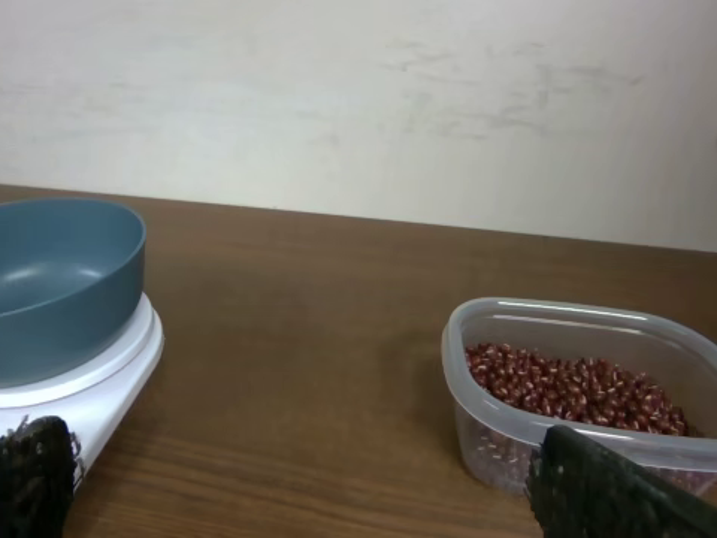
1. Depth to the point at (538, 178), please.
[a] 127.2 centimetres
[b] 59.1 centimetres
b
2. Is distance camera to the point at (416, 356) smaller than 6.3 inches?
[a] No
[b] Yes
a
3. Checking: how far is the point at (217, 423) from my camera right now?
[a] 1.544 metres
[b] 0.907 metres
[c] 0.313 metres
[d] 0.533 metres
c
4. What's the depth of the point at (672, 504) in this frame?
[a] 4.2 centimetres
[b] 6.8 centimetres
b
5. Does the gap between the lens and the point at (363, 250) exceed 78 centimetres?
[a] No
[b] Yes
a
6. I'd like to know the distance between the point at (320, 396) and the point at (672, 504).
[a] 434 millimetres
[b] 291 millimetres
b
